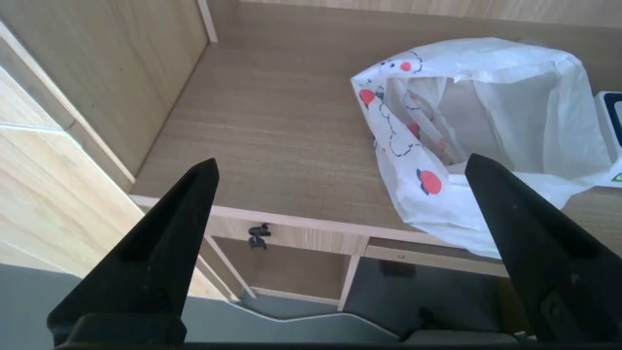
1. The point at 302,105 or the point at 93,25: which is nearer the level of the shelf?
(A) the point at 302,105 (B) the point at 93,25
A
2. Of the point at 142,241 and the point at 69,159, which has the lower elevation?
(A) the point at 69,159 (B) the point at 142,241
A
